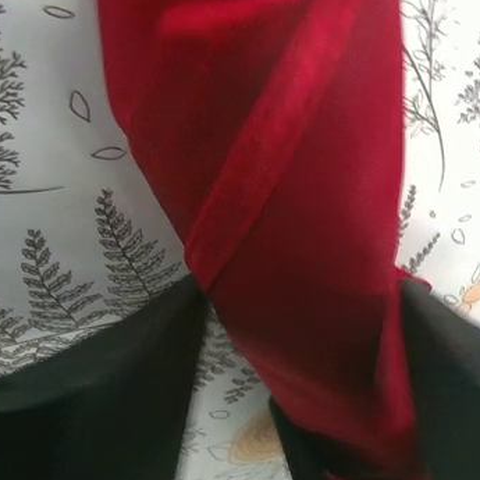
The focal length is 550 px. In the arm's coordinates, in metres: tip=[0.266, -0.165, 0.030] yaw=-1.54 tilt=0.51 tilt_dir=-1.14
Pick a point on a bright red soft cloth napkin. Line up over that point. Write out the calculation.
Bright red soft cloth napkin: pixel (252, 43)
Where the gripper would land: (299, 288)
Offset right in the picture ≈ -0.010 m
Offset up in the picture ≈ 0.071 m
Picture right, in the arm's axes = (cos(yaw), sin(yaw)) = (cos(-1.54), sin(-1.54)) = (0.031, -1.000)
Picture up, in the arm's axes = (-sin(yaw), cos(yaw)) = (1.000, 0.031)
Move = offset right · picture right + offset up · picture up = -0.010 · (0.031, -1.000) + 0.071 · (1.000, 0.031) = (0.071, 0.012) m
New position = tip + move = (0.266, -0.165) + (0.071, 0.012) = (0.337, -0.153) m
Length of the move = √(0.071² + 0.012²) = 0.072 m
Already lined up (within 0.02 m)? 0.072 ≥ 0.02, so no
